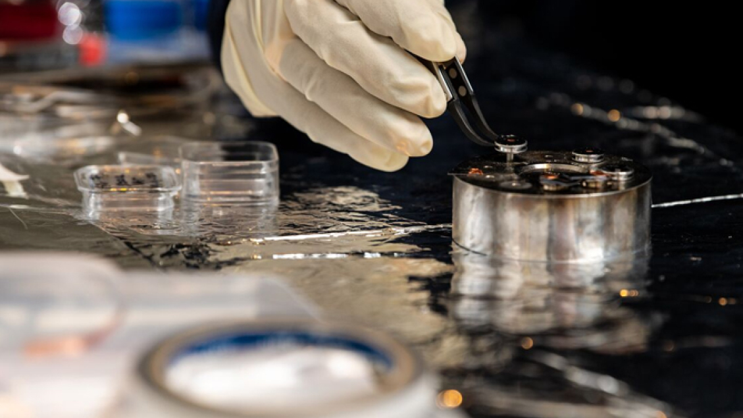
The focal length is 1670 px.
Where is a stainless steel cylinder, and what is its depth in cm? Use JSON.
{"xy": [553, 206], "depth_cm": 66.3}
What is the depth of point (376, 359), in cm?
50.5
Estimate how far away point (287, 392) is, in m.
0.499
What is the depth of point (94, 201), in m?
0.744
